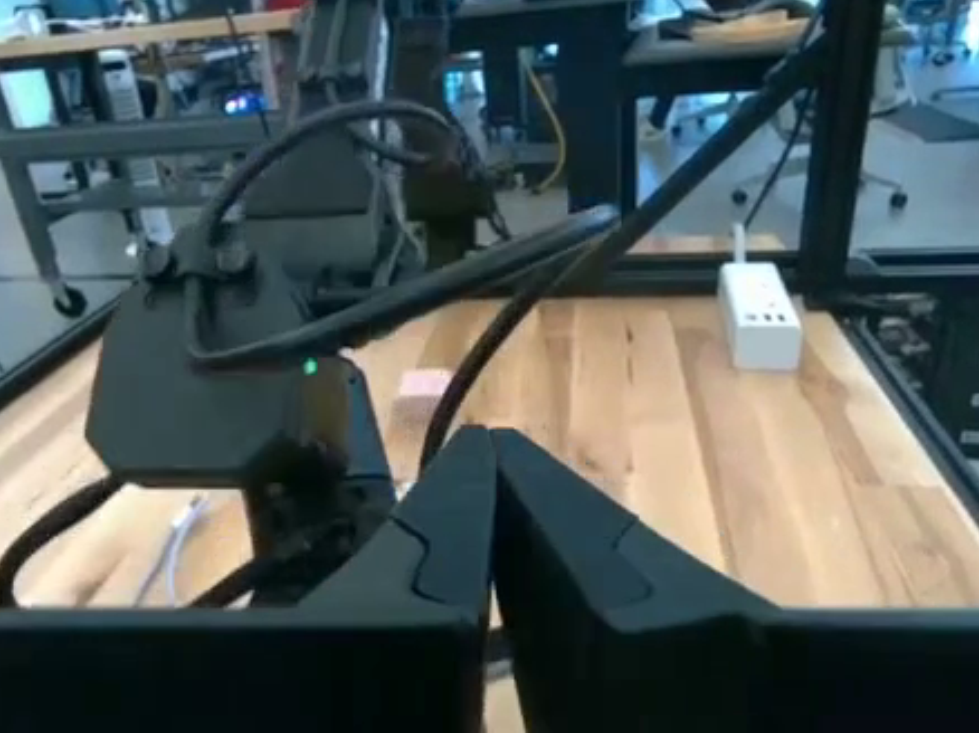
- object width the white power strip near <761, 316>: 5.4 centimeters
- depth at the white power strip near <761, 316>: 56.7 centimeters
